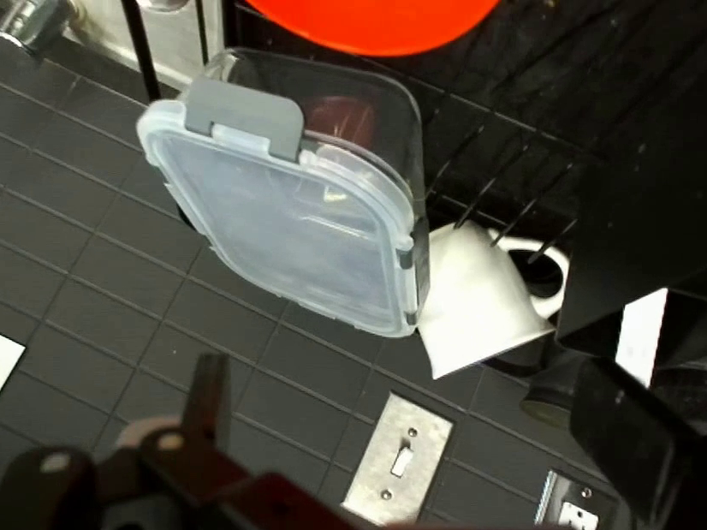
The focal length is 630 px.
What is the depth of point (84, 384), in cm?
55.9
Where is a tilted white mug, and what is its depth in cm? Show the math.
Pixel: (476, 295)
Endpoints: (459, 227), (507, 351)
Size in pixels = sqrt((507 - 459)^2 + (351 - 227)^2) = 133 px
Physical size: about 9.4 cm
Depth = focal length * physical size / size in pixels = 630 * 9.4 / 133 = 44.5 cm
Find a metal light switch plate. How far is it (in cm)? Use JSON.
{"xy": [400, 462], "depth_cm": 56.6}
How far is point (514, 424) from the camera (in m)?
0.58
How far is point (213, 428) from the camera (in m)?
0.12
